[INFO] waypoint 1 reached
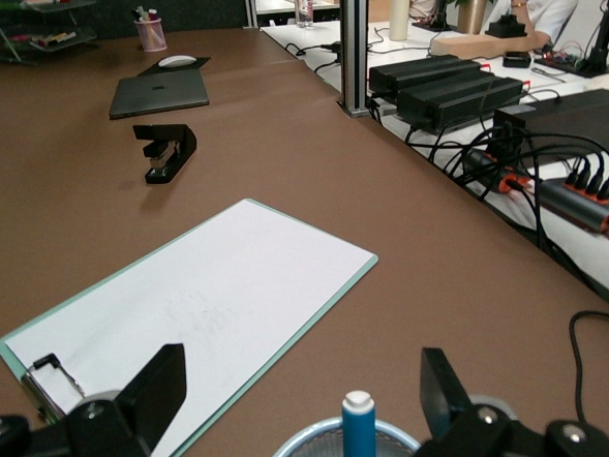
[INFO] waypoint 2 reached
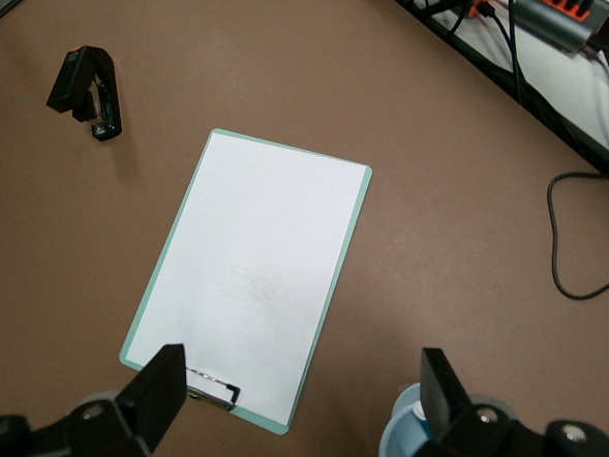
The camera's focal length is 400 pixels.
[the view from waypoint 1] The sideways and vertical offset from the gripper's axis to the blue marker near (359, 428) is 2.4cm right and 4.8cm down.
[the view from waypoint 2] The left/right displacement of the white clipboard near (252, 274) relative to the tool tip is 8.1cm left.
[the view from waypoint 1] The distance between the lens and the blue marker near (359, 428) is 19.2cm.
